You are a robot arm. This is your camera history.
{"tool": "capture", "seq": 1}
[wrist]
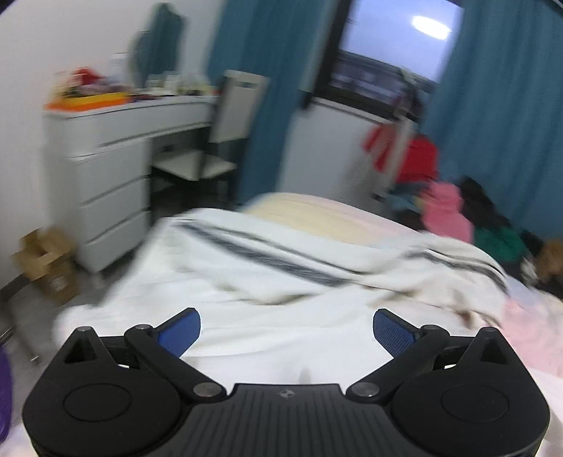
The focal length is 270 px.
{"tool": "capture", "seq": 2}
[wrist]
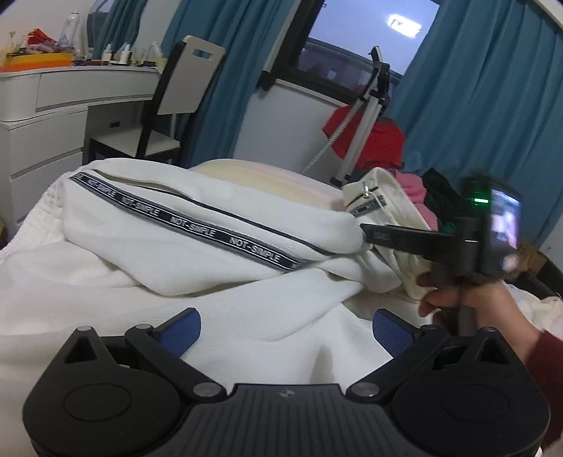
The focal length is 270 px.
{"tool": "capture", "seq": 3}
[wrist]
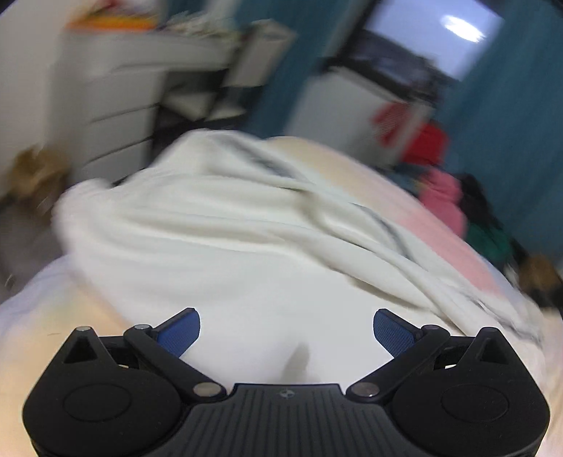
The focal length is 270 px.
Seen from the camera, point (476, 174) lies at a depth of 1.45 m.
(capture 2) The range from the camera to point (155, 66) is 1.20 m.
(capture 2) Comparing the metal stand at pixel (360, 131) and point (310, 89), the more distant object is point (310, 89).
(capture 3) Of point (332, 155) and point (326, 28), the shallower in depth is point (332, 155).
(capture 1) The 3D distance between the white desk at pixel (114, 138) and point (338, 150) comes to 1.36 m.
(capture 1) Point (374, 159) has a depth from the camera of 1.43 m.
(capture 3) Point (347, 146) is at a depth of 1.78 m.
